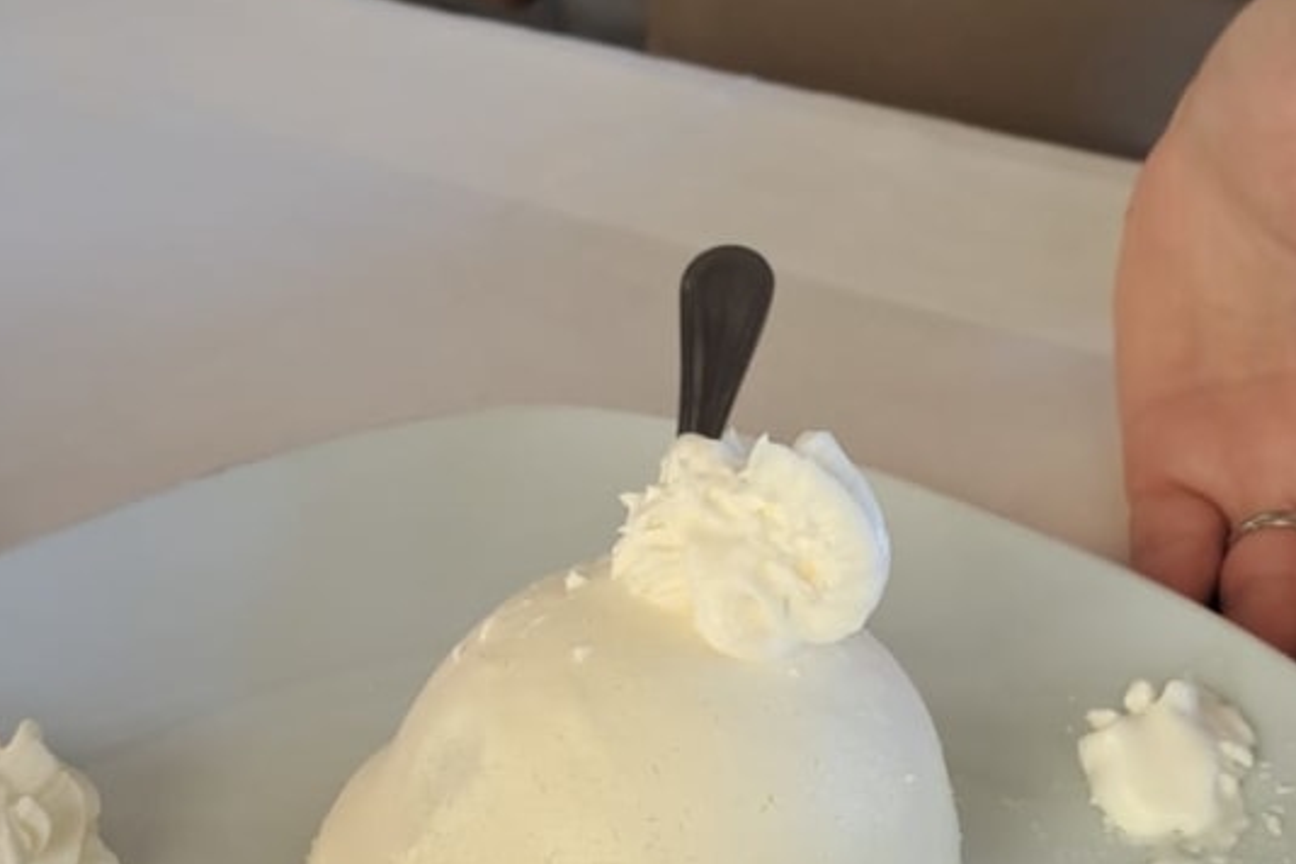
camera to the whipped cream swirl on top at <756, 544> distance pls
Approximately 46.0cm.
